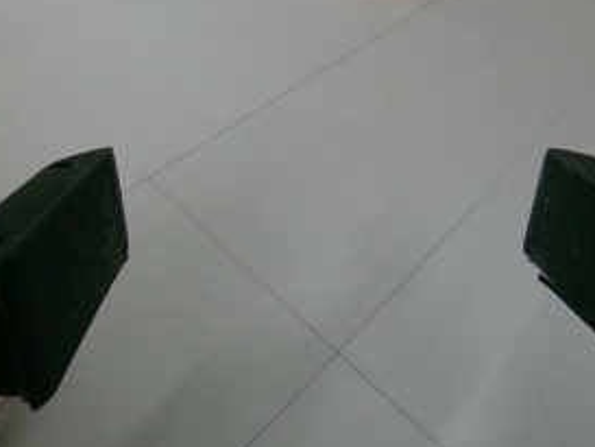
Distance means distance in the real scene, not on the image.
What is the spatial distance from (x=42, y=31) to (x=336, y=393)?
0.685 ft

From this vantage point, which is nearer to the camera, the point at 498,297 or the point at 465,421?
the point at 465,421

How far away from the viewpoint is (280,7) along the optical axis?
0.24m

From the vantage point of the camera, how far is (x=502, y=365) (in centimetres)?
13.6

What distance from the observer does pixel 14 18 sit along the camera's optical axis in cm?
22.5

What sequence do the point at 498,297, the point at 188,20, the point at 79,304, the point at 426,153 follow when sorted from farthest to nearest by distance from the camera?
1. the point at 188,20
2. the point at 426,153
3. the point at 498,297
4. the point at 79,304

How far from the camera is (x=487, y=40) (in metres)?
0.24

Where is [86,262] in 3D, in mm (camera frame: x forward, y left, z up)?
(81, 36, -7)

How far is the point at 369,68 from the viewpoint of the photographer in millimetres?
215

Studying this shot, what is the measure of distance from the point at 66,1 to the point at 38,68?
2.22 inches

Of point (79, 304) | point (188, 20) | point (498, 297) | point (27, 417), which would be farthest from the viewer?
point (188, 20)

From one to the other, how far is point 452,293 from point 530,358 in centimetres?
2.8

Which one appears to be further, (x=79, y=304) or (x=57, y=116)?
(x=57, y=116)

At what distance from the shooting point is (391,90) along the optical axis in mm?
207

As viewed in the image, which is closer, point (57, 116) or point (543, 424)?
point (543, 424)

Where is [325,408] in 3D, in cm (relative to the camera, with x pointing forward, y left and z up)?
(12.6, -0.8, -4.9)

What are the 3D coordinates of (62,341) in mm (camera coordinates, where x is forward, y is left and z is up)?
(75, 37, -19)

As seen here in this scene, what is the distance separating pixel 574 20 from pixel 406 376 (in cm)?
22.8

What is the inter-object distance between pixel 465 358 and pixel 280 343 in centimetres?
5.3

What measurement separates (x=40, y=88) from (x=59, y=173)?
5.47 inches

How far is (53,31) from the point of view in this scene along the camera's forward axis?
0.22 metres

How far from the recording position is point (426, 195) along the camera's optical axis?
0.17 m

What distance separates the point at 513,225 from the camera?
0.546 feet
